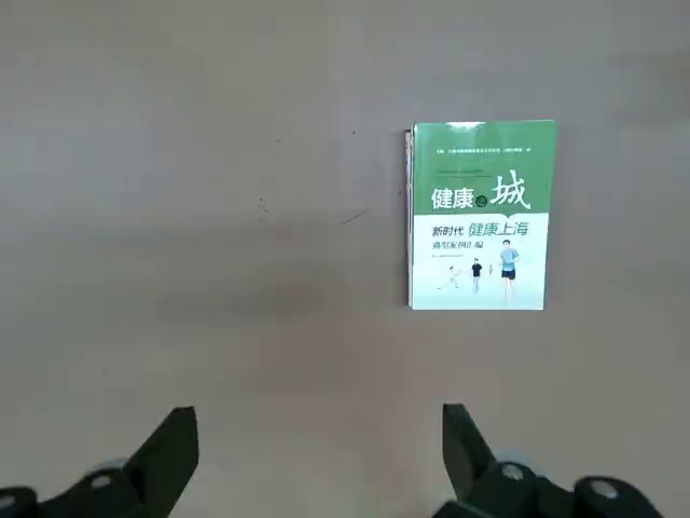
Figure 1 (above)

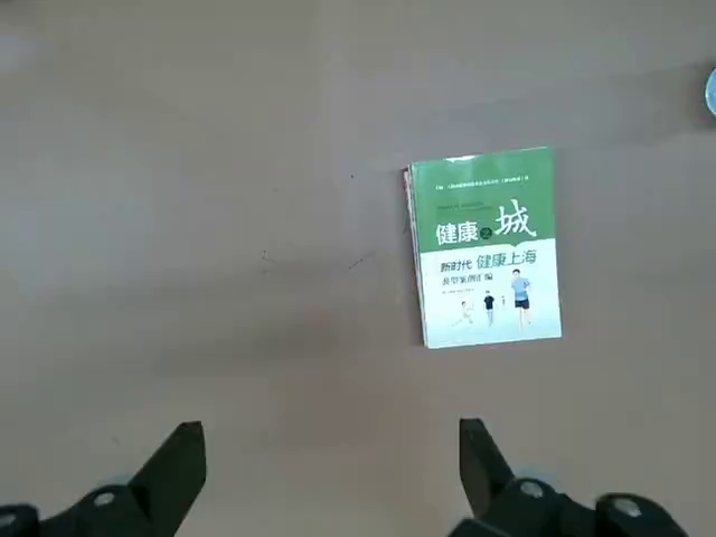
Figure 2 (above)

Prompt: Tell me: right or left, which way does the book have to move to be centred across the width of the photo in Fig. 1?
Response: left

